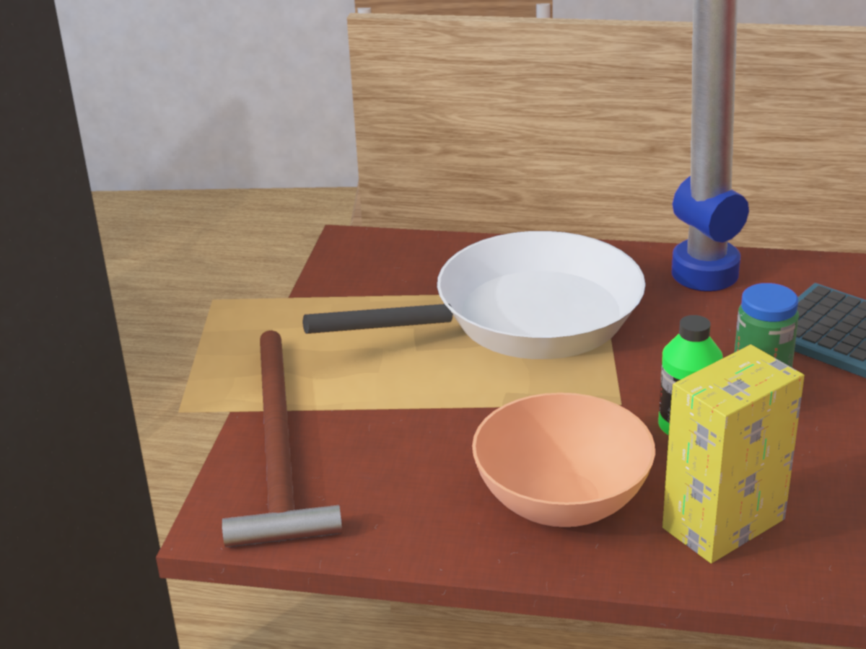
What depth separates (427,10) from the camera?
2.880 metres

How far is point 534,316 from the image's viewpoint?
1587 millimetres

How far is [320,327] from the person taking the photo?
58.00 inches

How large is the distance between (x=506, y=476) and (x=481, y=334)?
233 mm

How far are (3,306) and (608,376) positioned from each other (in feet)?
2.394

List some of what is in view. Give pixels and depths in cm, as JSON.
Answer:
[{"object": "bowl", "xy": [563, 457], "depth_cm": 135.3}, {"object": "pan", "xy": [520, 296], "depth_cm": 162.6}]

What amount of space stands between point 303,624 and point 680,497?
140.0cm

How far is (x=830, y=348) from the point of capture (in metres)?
1.488

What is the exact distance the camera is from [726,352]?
1.517 metres

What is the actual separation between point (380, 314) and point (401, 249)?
0.255m

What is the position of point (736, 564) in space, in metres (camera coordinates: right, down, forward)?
(0.275, 0.218, 1.229)

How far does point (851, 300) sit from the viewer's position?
5.141 ft

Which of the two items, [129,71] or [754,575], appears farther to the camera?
[129,71]

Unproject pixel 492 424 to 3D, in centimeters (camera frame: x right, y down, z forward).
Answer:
(5.8, 9.8, 132.7)

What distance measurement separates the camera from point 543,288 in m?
1.640

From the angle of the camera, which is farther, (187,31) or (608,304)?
(187,31)

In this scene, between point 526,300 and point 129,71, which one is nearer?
point 526,300

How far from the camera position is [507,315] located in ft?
5.218
